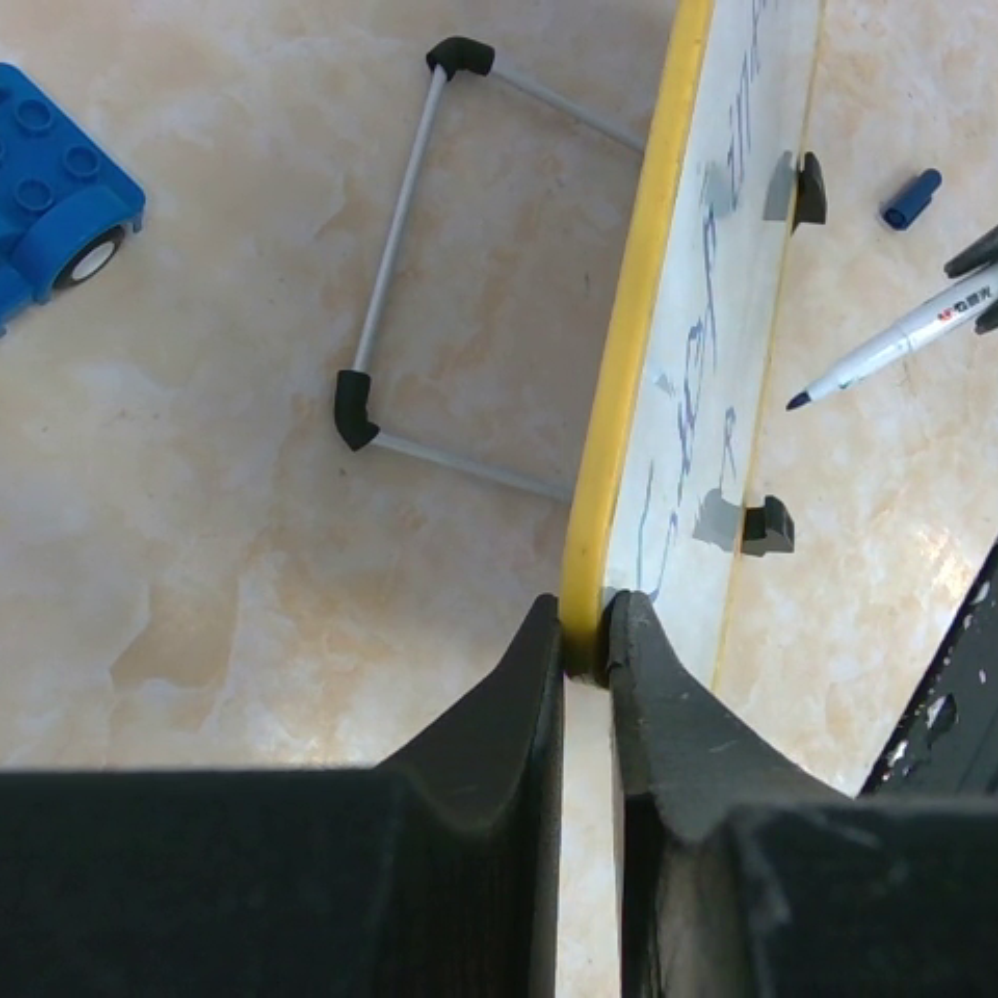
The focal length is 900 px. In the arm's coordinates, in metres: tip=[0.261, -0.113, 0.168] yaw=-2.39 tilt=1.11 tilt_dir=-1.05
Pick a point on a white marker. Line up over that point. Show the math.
White marker: at (953, 310)
Where the gripper would land: (375, 642)
Offset right in the picture ≈ 0.119 m
Offset up in the picture ≈ 0.086 m
Picture right, in the arm's axes = (cos(yaw), sin(yaw)) = (cos(-2.39), sin(-2.39)) = (-0.731, -0.683)
Picture up, in the arm's axes = (-sin(yaw), cos(yaw)) = (0.683, -0.731)
Move = offset right · picture right + offset up · picture up = 0.119 · (-0.731, -0.683) + 0.086 · (0.683, -0.731) = (-0.028, -0.144) m
New position = tip + move = (0.261, -0.113) + (-0.028, -0.144) = (0.233, -0.257) m
Distance to move = √((-0.028)² + (-0.144)²) = 0.147 m
Lined up already (within 0.02 m)? 0.147 ≥ 0.02, so no
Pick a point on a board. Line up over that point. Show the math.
Board: at (664, 337)
Where the gripper would land: (375, 642)
Offset right in the picture ≈ 0.006 m
Offset up in the picture ≈ 0.045 m
Picture right, in the arm's axes = (cos(yaw), sin(yaw)) = (cos(-2.39), sin(-2.39)) = (-0.731, -0.683)
Picture up, in the arm's axes = (-sin(yaw), cos(yaw)) = (0.683, -0.731)
Move = offset right · picture right + offset up · picture up = 0.006 · (-0.731, -0.683) + 0.045 · (0.683, -0.731) = (0.026, -0.037) m
New position = tip + move = (0.261, -0.113) + (0.026, -0.037) = (0.287, -0.150) m
Distance to move = √(0.026² + (-0.037)²) = 0.045 m
Lined up already (within 0.02 m)? 0.045 ≥ 0.02, so no
